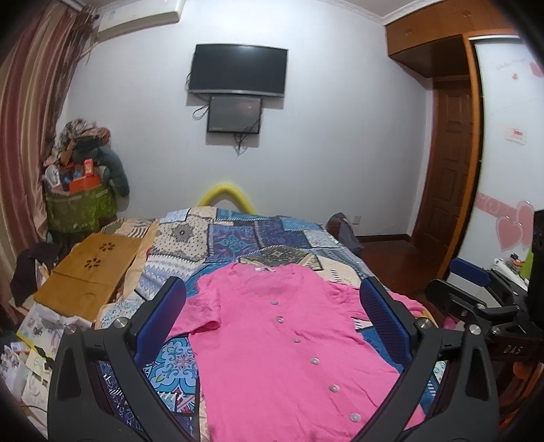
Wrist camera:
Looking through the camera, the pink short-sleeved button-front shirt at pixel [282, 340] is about 0.324 m away.
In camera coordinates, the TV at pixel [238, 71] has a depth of 1.271 m.
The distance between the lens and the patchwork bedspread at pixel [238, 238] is 0.828 m.
